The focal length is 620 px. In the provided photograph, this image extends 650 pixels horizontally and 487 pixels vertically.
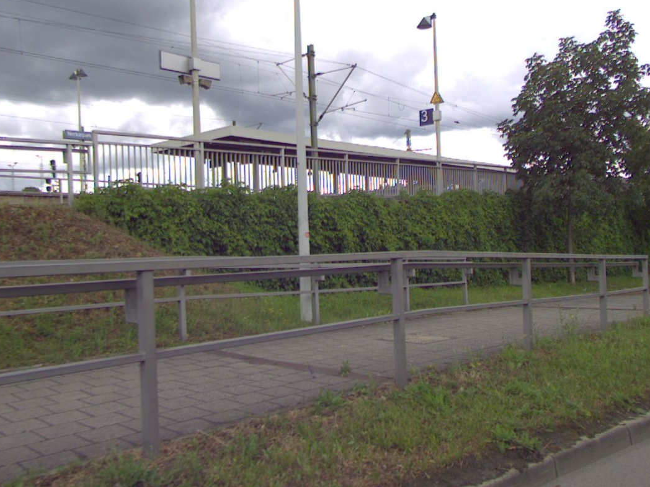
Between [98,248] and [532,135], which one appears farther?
[532,135]

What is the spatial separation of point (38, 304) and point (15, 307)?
320mm

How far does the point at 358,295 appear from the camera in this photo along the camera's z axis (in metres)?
12.2

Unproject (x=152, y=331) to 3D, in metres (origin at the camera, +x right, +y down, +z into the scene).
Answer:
(-2.08, 1.03, 7.34)

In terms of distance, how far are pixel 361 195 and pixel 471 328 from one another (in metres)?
6.91

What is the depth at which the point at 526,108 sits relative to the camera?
23.0m

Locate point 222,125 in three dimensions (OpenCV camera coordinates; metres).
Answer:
(-5.25, -5.83, 31.18)

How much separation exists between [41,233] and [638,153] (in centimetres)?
2101

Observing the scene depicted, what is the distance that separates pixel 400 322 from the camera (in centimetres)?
991

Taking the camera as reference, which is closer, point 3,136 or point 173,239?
point 3,136

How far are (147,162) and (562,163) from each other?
49.3 ft

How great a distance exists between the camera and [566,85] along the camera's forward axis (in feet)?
74.2

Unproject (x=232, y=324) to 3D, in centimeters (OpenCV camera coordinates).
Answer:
(-127, 106, 834)

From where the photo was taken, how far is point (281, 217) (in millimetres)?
12905

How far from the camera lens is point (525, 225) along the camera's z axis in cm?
2282

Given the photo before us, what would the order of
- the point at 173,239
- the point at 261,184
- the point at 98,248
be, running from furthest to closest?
the point at 261,184, the point at 173,239, the point at 98,248

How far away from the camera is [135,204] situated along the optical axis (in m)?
10.3

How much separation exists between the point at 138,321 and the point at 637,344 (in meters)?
5.90

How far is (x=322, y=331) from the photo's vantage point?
862 centimetres

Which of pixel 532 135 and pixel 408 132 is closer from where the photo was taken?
pixel 532 135

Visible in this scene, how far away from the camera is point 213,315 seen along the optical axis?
8386 millimetres

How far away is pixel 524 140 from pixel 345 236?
9499mm

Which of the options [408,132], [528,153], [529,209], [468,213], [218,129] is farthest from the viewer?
[408,132]
